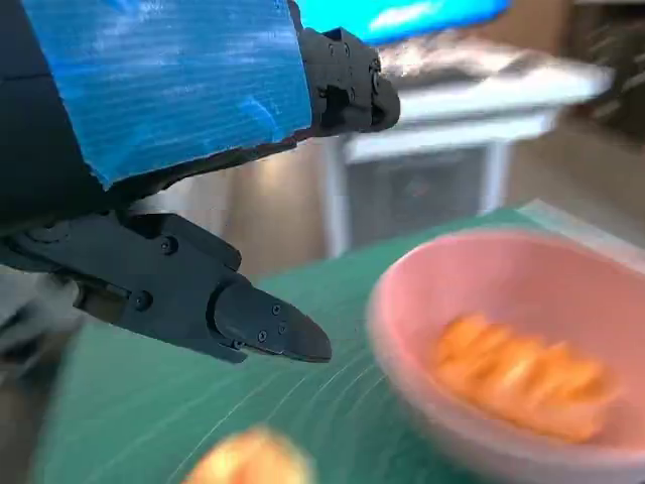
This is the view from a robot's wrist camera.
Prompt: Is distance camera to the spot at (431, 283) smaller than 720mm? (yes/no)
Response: Yes.

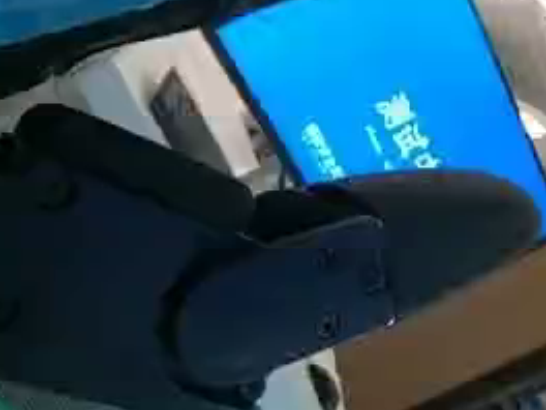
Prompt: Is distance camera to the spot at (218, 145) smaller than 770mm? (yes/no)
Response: No.

